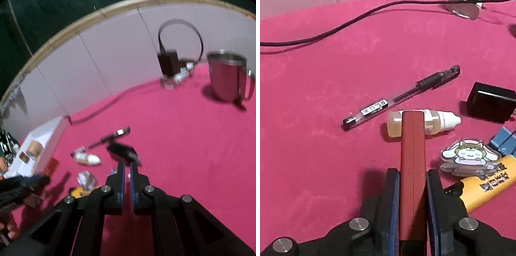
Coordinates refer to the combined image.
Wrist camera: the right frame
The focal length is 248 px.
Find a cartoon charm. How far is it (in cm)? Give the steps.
Location: (468, 157)
Edges: (470, 139), (470, 176)
Size in the image = 176 − 139 = 37 px
Real size ≈ 2.8 cm
Depth = focal length × real size ÷ size in the image = 248 × 2.8 ÷ 37 = 18.8 cm
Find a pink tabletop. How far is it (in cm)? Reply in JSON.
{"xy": [317, 81], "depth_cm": 22.5}
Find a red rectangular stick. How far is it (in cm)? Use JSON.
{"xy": [413, 173], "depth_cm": 11.3}
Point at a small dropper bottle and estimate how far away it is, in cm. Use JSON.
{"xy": [434, 122], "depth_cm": 19.6}
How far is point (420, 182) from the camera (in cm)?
11.0
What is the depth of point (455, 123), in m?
0.21
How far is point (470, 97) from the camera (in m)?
0.22
